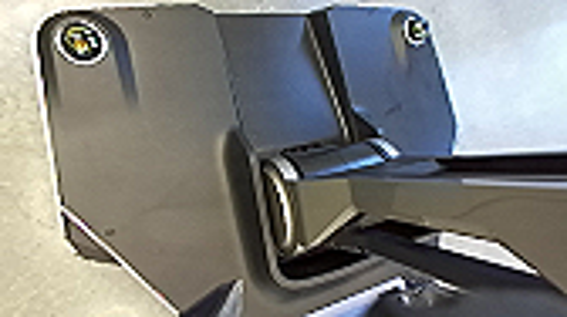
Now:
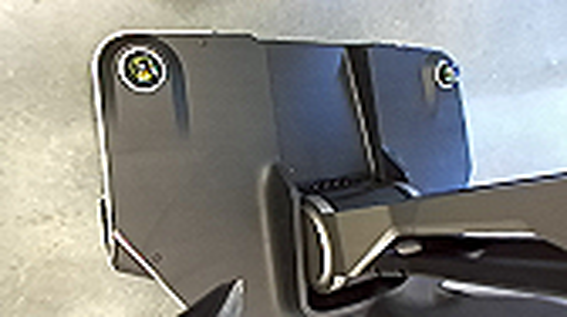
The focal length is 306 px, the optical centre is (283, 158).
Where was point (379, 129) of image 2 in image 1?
[348, 91]
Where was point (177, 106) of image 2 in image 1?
[122, 77]
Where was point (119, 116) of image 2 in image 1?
[62, 90]
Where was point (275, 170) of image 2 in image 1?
[233, 136]
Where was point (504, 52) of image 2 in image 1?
[492, 19]
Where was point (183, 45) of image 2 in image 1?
[126, 18]
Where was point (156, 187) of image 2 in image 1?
[106, 160]
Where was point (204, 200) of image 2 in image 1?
[158, 171]
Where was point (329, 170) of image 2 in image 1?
[296, 134]
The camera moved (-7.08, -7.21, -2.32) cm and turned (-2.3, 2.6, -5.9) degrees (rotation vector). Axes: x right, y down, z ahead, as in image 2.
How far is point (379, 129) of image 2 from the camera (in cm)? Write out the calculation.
Same point in image 1: (348, 91)
Lens distortion: small
Corrected for the turn = (348, 91) rotated by (2.3, -2.6, 5.9) degrees = (341, 85)
Parallax in y = 85 - 129 = -44 px
Pixels from centre = 85 - 158 = -73 px
Depth = (focal length × move down - pixels from centre × move ahead) / parallax = (306 × (-7.21) - (-73) × (-2.32)) / (-44) = (-2206.26 - 169.36) / (-44) = -2375.62 / (-44) = 54.0 cm
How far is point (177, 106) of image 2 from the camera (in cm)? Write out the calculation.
Same point in image 1: (122, 77)
Lens distortion: small
Corrected for the turn = (122, 77) rotated by (2.3, -2.6, 5.9) degrees = (112, 44)
Parallax in x = 112 - 177 = -65 px
Pixels from centre = 112 - 283 = -171 px
Depth = (focal length × move right - pixels from centre × move ahead) / parallax = (306 × (-7.08) - (-171) × (-2.32)) / (-65) = (-2166.48 - 396.72) / (-65) = -2563.2 / (-65) = 39.4 cm
